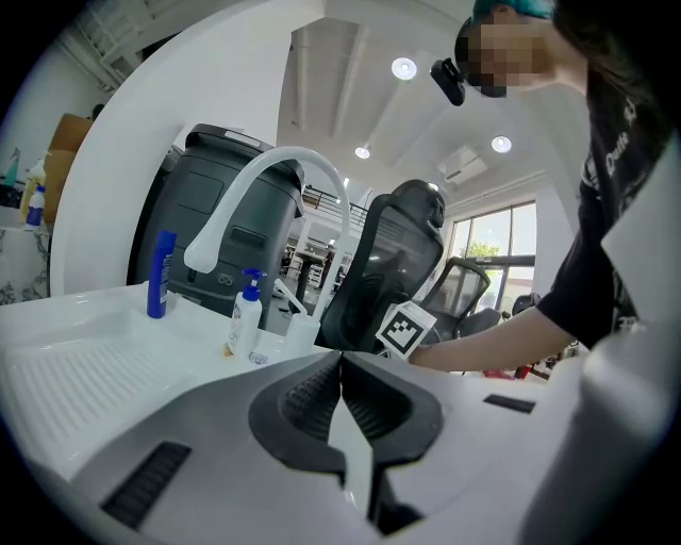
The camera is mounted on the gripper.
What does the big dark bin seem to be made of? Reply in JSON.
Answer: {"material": "plastic"}
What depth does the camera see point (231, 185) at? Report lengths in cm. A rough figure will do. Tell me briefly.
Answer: About 12 cm from the camera.
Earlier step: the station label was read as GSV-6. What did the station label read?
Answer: GSV-6
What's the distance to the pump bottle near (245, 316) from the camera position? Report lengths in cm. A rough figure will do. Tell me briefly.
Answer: 25 cm, roughly.
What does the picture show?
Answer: A fisheye view from a gripper shows a white sink with a curved faucet and some bottles, with office chairs, a large dark bin and a person in a black shirt around it.
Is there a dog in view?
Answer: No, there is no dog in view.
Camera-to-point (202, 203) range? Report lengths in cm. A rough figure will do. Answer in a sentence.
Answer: The depth is 41 cm.
